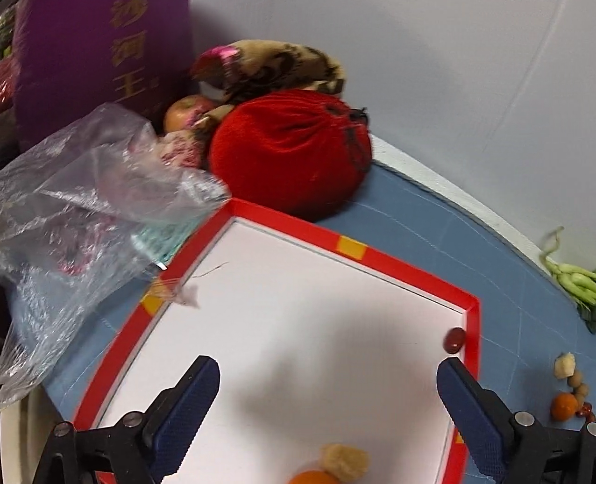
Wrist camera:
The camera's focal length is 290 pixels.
Prompt: What depth would a depth sensor at the camera report for the apple seen at (184, 113)? No need to be exact.
Response: 0.32 meters

Prompt: I'd like to know the distance between the red-rimmed white tray seen at (406, 269) and the red knitted bag seen at (292, 153). No need to be exact.
Response: 0.14 meters

Prompt: How far is the red date seen at (455, 339) from where the picture was taken? No need to be exact.
Response: 0.21 meters

Prompt: Estimate the distance from the camera to the pale peeled fruit seen at (347, 461). No need to be exact.
Response: 0.14 meters

Prompt: What depth would a depth sensor at the camera report for the red knitted bag seen at (292, 153)? No need to be exact.
Response: 0.25 meters

Prompt: Would the spot at pixel (529, 339) be more than 0.1 meters from the camera in this shot?
Response: yes

